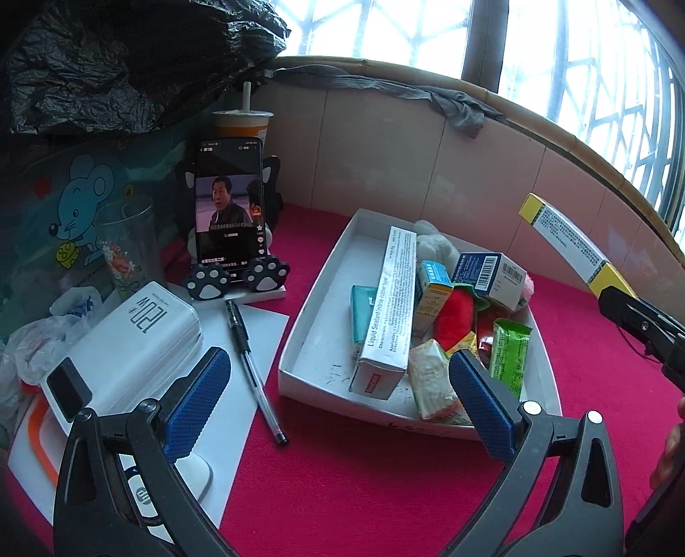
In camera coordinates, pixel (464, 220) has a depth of 0.43 m.
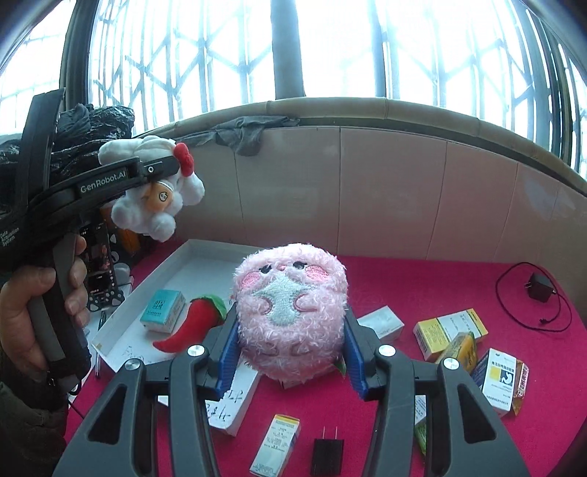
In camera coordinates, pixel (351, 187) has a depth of 0.39 m.
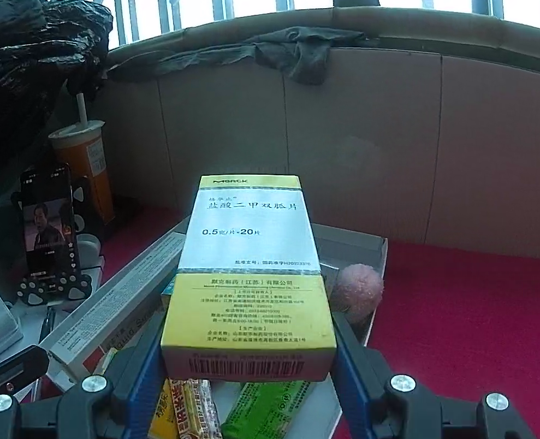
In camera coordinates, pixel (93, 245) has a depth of 0.39 m.
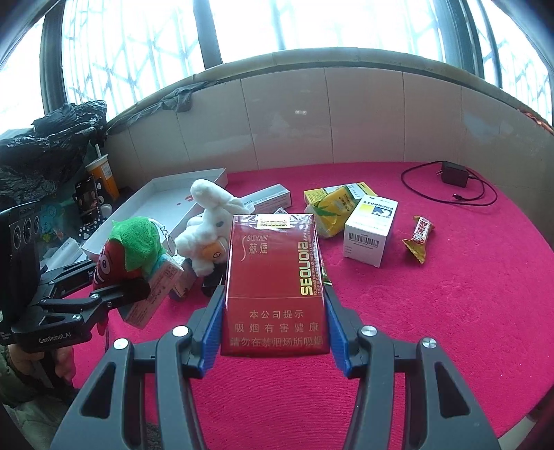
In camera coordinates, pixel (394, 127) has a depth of 0.42 m.
